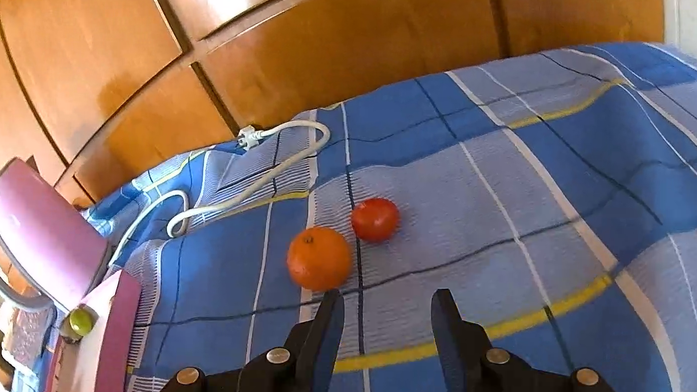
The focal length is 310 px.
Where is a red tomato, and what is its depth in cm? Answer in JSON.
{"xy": [375, 219], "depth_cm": 18.8}
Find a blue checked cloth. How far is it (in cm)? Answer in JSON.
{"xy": [569, 241], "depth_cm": 15.0}
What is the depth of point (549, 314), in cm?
12.8
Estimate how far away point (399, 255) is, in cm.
18.4
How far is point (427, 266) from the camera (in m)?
0.172
